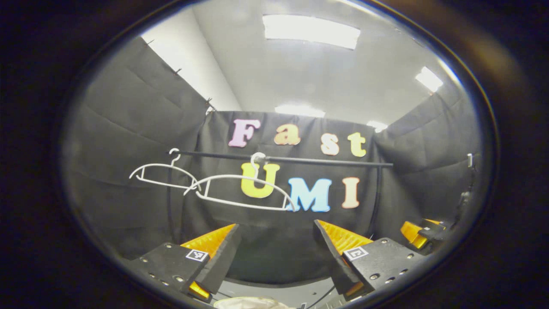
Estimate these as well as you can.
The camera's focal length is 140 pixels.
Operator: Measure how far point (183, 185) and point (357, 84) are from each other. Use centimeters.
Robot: Around 292.0 centimeters, point to point.
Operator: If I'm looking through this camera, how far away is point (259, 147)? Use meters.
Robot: It's about 1.227 meters away.
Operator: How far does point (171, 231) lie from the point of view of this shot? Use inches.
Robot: Looks like 34.4 inches.
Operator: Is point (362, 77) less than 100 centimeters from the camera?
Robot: No.
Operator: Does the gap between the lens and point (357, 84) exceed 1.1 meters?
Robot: Yes.
